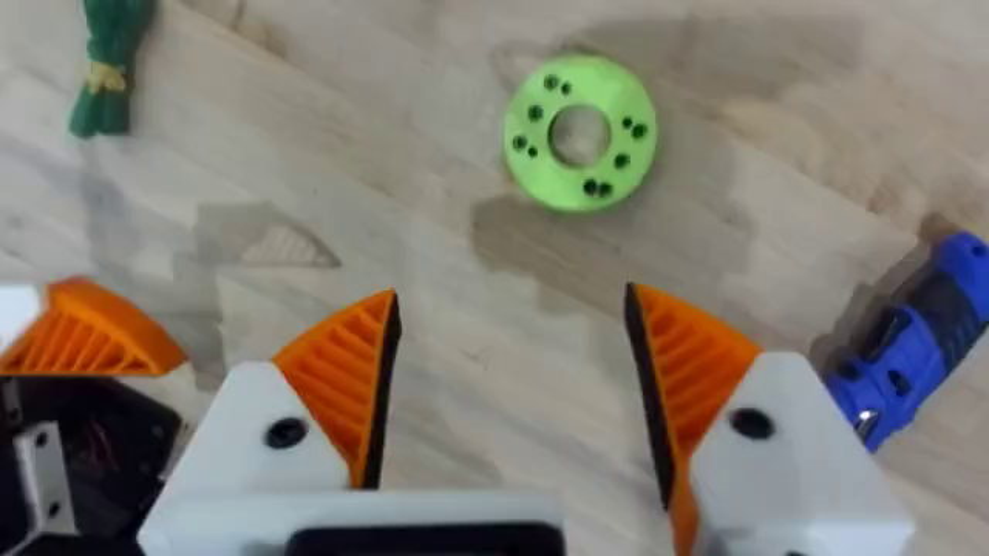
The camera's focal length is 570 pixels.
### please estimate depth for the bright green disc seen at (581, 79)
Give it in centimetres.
31.8

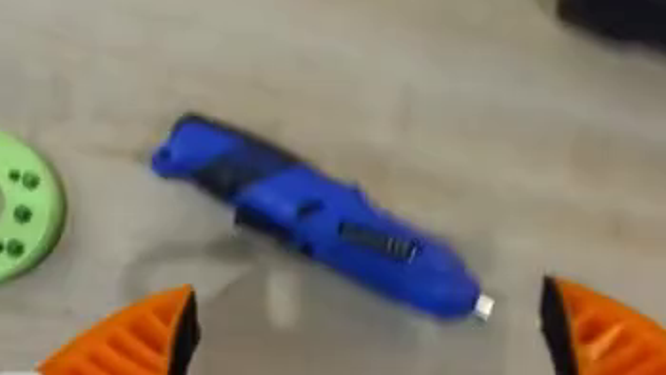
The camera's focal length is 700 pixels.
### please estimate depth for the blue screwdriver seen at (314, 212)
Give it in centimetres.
38.6

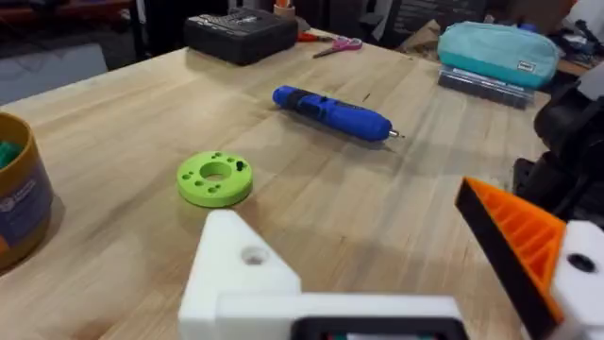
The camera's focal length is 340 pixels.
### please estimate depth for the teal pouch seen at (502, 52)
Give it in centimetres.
73.0

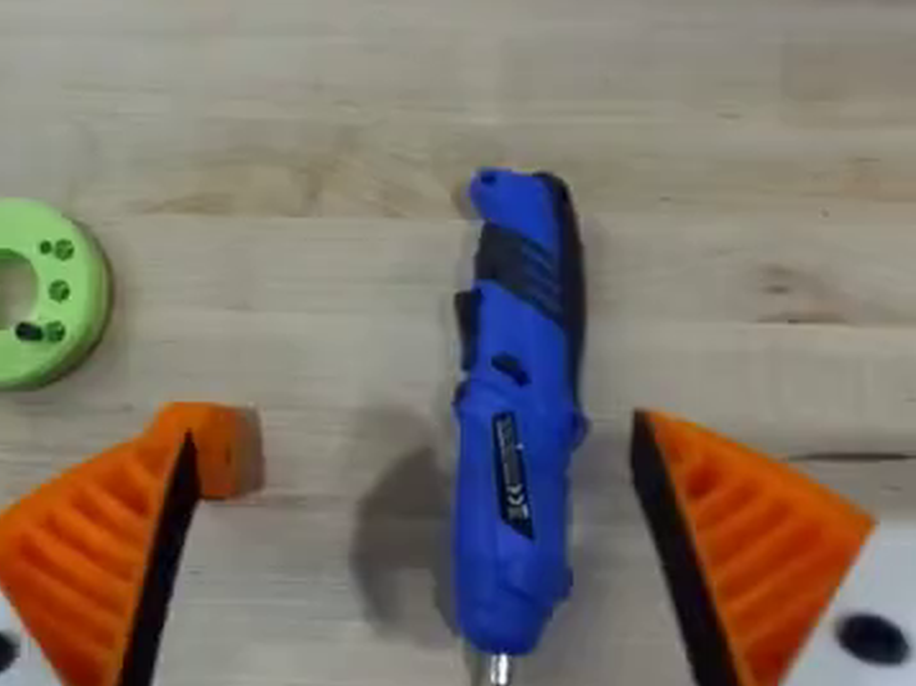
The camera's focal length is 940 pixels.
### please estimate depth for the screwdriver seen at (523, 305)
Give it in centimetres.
38.6

